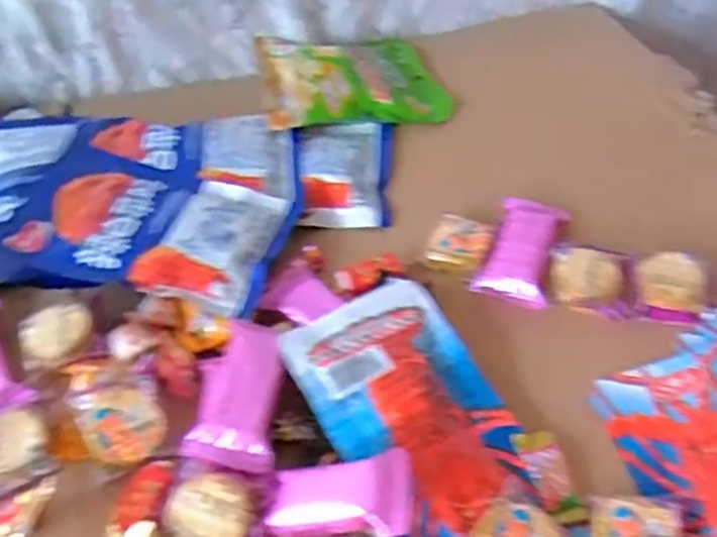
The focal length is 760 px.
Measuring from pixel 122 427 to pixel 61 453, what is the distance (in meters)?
0.045

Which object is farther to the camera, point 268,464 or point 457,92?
point 457,92

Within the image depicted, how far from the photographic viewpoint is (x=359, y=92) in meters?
0.618

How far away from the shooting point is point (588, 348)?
0.470 metres

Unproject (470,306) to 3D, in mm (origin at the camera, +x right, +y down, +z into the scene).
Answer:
(72, 24, 494)

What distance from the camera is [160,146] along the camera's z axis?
1.855 feet

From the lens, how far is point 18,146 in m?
0.570

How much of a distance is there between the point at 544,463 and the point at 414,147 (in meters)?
0.282

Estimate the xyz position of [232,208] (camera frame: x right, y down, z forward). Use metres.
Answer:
(-0.088, -0.042, 0.536)

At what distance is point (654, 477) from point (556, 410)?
0.207 ft

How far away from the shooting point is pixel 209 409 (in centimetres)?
42.8

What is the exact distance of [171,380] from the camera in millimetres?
462

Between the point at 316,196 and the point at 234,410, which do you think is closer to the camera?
the point at 234,410

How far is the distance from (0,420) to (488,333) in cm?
29.0

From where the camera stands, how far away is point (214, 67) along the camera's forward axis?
2.267 ft

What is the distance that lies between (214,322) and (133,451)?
0.312 ft

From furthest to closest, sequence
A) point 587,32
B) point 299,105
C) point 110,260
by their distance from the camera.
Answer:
point 587,32, point 299,105, point 110,260

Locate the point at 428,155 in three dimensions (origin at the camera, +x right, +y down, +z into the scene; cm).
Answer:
(5.5, -8.9, 60.2)

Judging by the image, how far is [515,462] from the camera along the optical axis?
42.1cm

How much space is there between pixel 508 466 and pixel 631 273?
155 mm

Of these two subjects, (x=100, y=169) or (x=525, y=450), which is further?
(x=100, y=169)

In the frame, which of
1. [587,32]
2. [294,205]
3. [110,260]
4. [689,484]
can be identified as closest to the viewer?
[689,484]

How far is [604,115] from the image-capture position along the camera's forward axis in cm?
62.1
